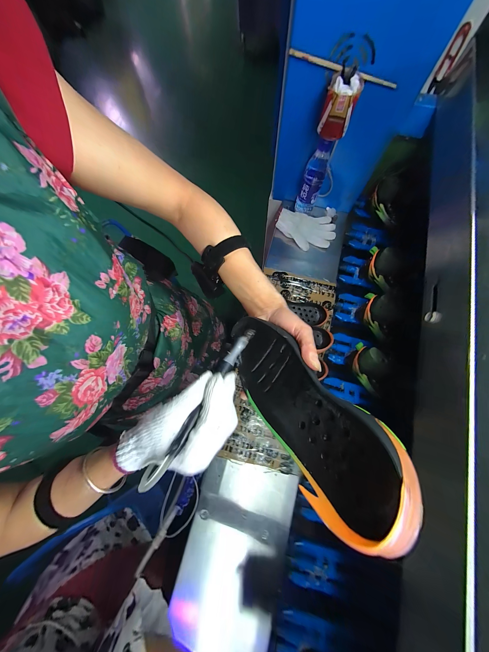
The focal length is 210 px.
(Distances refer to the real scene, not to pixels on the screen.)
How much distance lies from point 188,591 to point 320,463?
55.2 centimetres

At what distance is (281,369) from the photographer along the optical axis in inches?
10.55

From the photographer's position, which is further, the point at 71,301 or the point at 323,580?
the point at 323,580

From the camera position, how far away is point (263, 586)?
56.1cm

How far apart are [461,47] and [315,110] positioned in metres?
0.258

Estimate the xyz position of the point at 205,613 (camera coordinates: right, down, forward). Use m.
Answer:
(-0.082, 0.595, 0.433)

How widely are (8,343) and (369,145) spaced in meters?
0.799

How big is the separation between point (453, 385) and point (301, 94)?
757 mm

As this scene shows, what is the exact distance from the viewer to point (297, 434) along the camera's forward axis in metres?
0.215

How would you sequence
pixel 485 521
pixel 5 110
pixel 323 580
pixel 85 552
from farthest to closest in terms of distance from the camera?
1. pixel 85 552
2. pixel 323 580
3. pixel 485 521
4. pixel 5 110

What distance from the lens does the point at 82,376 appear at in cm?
19.0

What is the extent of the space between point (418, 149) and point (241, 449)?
0.901 metres

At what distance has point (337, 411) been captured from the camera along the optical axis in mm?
187

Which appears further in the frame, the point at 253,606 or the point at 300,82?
the point at 253,606

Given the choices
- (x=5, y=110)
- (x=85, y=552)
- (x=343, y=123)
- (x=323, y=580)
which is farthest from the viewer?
(x=85, y=552)

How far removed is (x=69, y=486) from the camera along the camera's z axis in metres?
0.274

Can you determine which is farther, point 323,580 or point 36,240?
point 323,580

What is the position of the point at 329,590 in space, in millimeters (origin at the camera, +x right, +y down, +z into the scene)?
(211, 660, 520)

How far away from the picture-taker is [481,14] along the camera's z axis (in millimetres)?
345

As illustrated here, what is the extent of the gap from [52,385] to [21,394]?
1.9cm

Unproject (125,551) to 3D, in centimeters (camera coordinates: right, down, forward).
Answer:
(-37.0, 70.1, 65.0)

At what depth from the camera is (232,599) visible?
0.525 metres

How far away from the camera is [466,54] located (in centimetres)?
38.7
